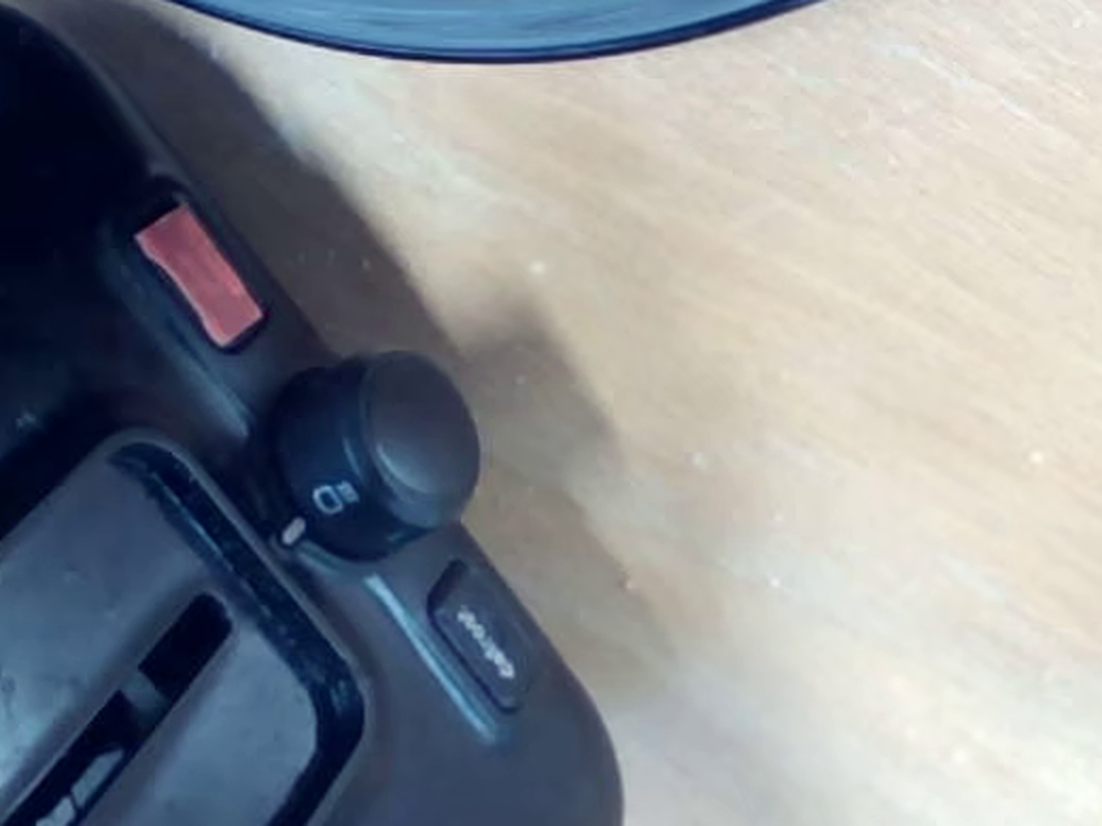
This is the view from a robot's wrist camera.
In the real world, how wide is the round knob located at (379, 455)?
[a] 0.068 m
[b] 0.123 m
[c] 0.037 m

c

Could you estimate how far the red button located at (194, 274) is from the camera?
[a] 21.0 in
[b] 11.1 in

b

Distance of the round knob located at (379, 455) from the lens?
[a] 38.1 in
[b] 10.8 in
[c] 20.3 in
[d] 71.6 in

b

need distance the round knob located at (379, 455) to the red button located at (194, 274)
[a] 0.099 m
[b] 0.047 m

b

